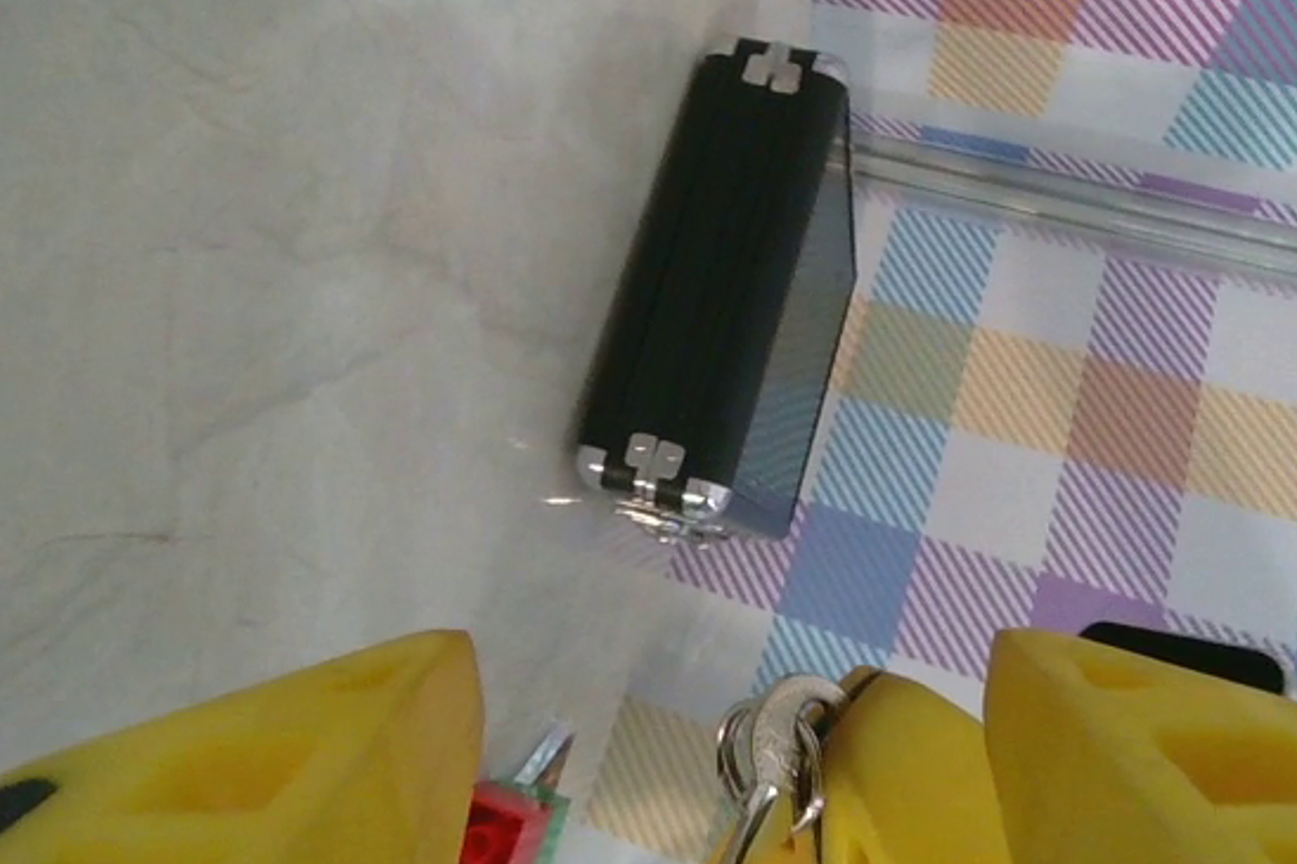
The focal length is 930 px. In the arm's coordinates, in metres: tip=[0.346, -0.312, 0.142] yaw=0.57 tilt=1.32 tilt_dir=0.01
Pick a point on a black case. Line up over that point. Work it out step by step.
Black case: at (718, 349)
Where the gripper would land: left of the image
Offset right in the image ≈ 0.165 m
Offset up in the image ≈ -0.216 m
Image right, in the arm's axes = (cos(yaw), sin(yaw)) = (cos(0.57), sin(0.57)) = (0.842, 0.540)
Image up, in the arm's axes = (-sin(yaw), cos(yaw)) = (-0.540, 0.842)
Move = offset right * image right + offset up * image up = 0.165 * (0.842, 0.540) + (-0.216) * (-0.540, 0.842) = (0.256, -0.093) m
Target = tip + move = (0.346, -0.312) + (0.256, -0.093) = (0.602, -0.405) m
Distance to move = sqrt(0.256^2 + (-0.093)^2) = 0.272 m
Lined up already (within 0.02 m)? 0.272 >= 0.02, so no
